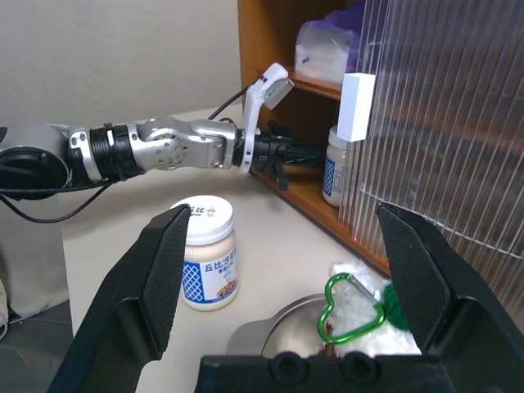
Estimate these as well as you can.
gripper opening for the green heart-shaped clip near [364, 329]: 4 centimetres
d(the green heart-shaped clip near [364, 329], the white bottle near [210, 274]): 13 centimetres
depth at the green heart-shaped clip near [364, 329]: 19 centimetres
